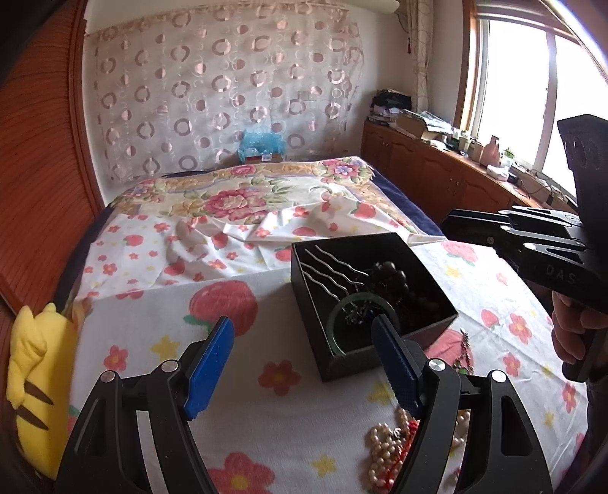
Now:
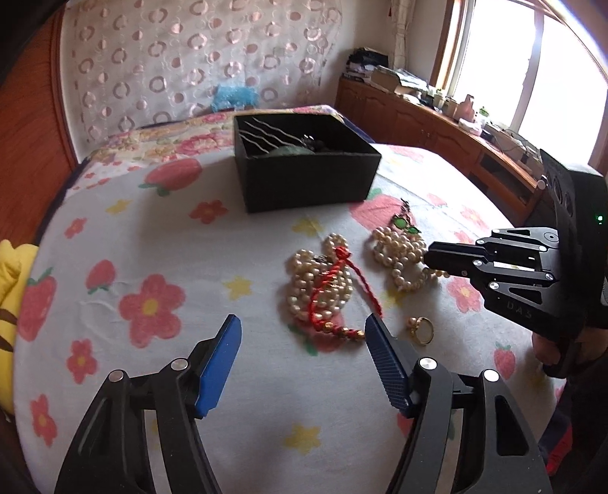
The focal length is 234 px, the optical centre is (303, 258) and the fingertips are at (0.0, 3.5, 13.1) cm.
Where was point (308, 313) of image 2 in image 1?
[384, 480]
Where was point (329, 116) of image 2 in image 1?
[393, 234]
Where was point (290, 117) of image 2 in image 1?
[358, 243]
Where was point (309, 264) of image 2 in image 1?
[387, 444]
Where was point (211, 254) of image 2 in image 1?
[292, 434]
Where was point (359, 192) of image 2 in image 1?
[429, 344]
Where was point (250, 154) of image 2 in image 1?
[320, 308]
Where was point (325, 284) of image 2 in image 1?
[399, 459]
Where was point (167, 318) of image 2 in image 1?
[261, 492]
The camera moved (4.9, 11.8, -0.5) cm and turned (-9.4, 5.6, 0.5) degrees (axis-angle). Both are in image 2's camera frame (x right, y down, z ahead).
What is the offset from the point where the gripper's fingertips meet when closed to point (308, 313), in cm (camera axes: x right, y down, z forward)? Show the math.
In image 1: (384, 480)
Lens distortion: too large to triangulate
Estimated depth: about 14.6 cm
Right of the camera = (x - centre x) * depth / focal length = (308 - 303) * 14.6 / 234 = 0.3 cm
Down from the camera = (y - centre y) * depth / focal length = (313 - 258) * 14.6 / 234 = 3.4 cm
From the fingertips = (right, down, depth) - fingertips = (0.3, 3.4, 14.6) - (0.0, 3.5, 13.1) = (0.3, -0.1, 1.5) cm
Between the fingers? maybe
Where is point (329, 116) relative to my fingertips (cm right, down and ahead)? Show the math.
In image 1: (393, 234)
Lens distortion: too large to triangulate
Estimated depth: about 26.4 cm
Right of the camera: about 3.3 cm
Down from the camera: about -18.5 cm
From the fingertips = (right, down, depth) - fingertips = (3.3, -18.5, 26.4) - (0.0, 3.5, 13.1) = (3.3, -22.0, 13.3) cm
Between the fingers? no
